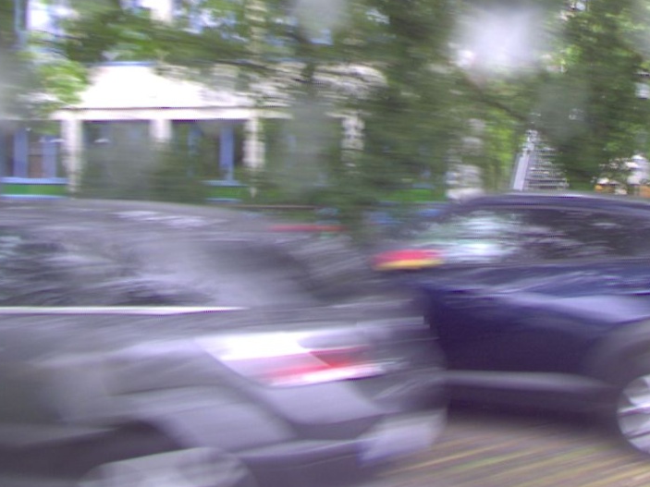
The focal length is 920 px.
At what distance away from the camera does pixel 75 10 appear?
1019cm

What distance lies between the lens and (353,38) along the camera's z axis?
11119 mm

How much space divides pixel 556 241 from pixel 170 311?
2.93 meters

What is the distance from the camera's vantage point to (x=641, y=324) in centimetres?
524

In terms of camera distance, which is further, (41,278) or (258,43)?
(258,43)

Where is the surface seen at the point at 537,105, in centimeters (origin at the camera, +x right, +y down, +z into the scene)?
(335, -207, 1410)

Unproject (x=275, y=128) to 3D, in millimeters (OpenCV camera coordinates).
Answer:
(-605, -1379, 11465)

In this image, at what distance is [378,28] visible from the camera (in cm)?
1145

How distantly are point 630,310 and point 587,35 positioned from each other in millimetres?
9950

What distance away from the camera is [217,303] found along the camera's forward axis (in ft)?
11.7

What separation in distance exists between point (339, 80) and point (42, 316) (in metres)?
8.50

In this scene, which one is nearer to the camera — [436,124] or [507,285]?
[507,285]

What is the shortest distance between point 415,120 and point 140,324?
26.9 feet

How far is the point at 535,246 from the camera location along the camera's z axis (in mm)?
5666

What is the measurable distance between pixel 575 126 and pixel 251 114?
199 inches

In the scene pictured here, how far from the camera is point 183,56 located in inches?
459

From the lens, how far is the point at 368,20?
12471mm

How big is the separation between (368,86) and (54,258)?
7871 mm

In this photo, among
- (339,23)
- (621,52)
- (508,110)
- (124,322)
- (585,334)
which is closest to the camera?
(124,322)

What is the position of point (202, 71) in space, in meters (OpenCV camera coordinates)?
(-1.50, -2.05, 11.44)

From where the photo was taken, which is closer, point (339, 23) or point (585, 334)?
point (585, 334)

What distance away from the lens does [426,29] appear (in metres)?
11.4

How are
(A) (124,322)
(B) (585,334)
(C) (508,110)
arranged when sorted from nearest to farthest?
(A) (124,322) → (B) (585,334) → (C) (508,110)
